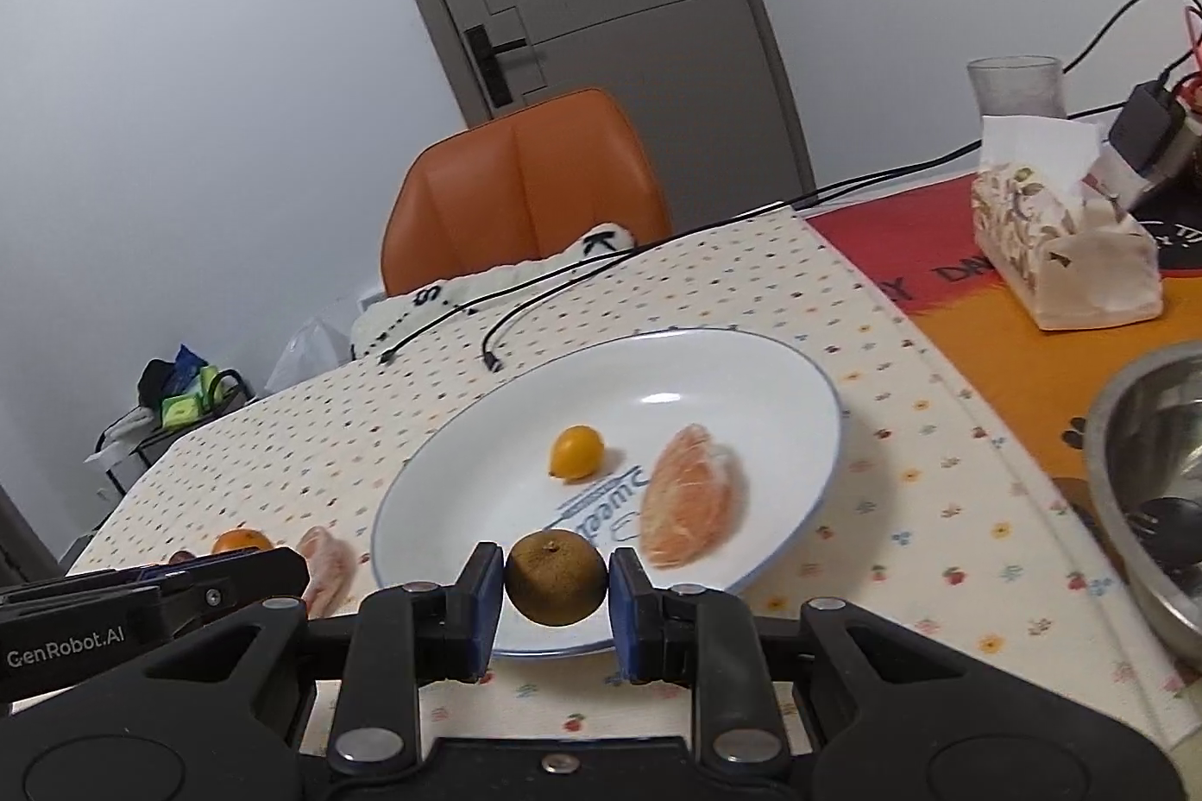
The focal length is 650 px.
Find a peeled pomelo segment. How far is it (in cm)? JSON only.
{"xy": [688, 500], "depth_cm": 24.4}
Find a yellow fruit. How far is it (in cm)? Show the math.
Position in the image: (577, 453)
Endpoints: (576, 425), (576, 480)
Span in the image = 480 − 425 = 55 px
True span ≈ 2.6 cm
Depth = focal length × true span ÷ span in the image = 650 × 2.6 ÷ 55 = 30.7 cm
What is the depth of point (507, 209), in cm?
97.1
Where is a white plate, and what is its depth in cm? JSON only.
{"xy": [477, 481], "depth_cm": 32.7}
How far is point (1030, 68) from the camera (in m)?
0.309
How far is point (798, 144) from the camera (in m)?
1.662
